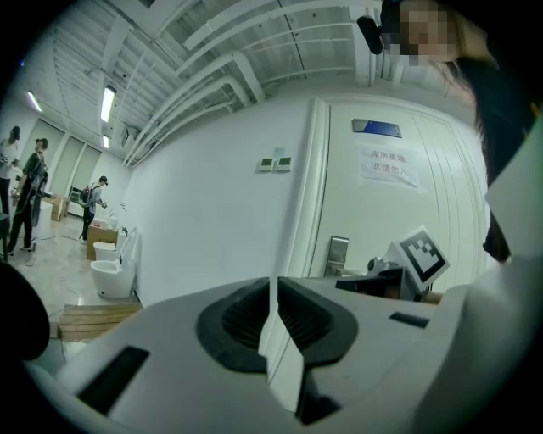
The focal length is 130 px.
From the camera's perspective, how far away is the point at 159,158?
67.04 inches

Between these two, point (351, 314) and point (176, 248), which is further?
point (176, 248)

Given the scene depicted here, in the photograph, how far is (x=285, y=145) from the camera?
70.0cm

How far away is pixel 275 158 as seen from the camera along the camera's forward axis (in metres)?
0.69

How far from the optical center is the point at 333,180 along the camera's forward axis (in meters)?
0.54

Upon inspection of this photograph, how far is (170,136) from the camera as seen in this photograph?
166.9 centimetres

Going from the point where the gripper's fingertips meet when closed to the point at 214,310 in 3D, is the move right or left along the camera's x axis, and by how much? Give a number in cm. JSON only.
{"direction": "left", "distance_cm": 3.8}

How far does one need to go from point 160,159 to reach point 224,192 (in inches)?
78.94

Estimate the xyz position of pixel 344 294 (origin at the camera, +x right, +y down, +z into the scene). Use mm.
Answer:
(46, 51, 68)

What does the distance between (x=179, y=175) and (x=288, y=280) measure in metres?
1.51

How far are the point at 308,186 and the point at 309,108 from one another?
64.2cm

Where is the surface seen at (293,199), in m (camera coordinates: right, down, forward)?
(0.094, -0.078, 0.596)

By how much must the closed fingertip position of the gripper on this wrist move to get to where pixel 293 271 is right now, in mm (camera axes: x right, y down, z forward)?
(78, 177, 389)

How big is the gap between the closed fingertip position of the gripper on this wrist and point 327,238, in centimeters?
44.2

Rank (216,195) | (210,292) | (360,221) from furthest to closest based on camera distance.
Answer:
(216,195), (360,221), (210,292)

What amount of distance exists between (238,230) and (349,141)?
0.75m

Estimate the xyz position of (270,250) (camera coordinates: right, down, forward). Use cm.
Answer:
(-1.3, 15.9, 57.5)

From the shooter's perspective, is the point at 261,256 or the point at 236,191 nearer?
the point at 261,256

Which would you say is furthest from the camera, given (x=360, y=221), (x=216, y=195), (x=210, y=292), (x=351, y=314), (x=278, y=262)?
(x=216, y=195)

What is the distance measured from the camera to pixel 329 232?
49.7 centimetres

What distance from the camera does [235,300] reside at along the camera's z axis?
65mm

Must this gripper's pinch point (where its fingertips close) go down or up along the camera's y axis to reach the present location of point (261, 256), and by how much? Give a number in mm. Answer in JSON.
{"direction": "down", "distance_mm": 137}

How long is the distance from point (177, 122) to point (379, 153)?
8.036ft

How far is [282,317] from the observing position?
9.5 centimetres

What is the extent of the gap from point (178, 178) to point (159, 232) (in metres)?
0.59

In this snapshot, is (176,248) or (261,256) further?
(176,248)

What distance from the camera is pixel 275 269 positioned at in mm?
542
